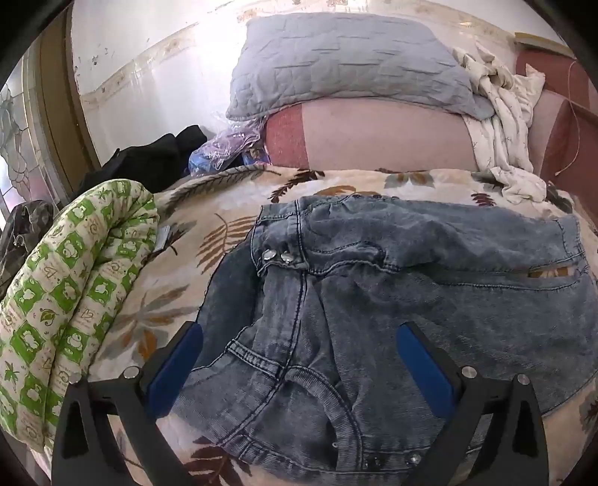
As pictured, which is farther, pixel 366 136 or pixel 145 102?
pixel 145 102

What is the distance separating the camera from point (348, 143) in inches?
17.67

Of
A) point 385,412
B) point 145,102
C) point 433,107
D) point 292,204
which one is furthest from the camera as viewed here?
point 145,102

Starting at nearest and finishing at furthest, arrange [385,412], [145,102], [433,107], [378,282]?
1. [385,412]
2. [378,282]
3. [433,107]
4. [145,102]

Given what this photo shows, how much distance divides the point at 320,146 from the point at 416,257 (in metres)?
0.36

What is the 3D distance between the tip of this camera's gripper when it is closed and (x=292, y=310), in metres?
0.07

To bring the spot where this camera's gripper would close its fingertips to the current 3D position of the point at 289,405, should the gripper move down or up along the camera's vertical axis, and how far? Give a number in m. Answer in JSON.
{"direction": "down", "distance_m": 0.067}

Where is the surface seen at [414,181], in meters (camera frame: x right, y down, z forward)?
(0.242, -0.159, 0.417)

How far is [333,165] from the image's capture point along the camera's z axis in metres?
0.47

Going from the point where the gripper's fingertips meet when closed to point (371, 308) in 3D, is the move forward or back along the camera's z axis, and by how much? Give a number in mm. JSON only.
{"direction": "forward", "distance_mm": 54}

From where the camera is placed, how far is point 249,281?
0.25 meters

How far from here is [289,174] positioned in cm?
47.1

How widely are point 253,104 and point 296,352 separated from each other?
0.51 m

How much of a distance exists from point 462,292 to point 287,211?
24.7cm

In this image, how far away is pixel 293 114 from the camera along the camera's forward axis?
453 mm

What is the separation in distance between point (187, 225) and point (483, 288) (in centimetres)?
46.3

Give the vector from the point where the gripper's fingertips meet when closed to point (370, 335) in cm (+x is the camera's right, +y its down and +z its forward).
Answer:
(5.7, 2.5, 3.4)

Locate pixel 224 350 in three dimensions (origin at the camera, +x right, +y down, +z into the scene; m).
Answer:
(-0.068, 0.084, 0.190)

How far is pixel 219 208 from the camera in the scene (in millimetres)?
412

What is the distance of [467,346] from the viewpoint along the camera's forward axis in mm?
146

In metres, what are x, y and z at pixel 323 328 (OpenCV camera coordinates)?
(0.020, 0.056, 0.179)

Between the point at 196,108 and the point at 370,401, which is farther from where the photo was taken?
the point at 196,108

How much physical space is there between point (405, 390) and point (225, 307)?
187mm

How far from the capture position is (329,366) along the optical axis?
0.15 metres

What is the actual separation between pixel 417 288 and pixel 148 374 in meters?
0.22

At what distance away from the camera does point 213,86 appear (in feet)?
1.92
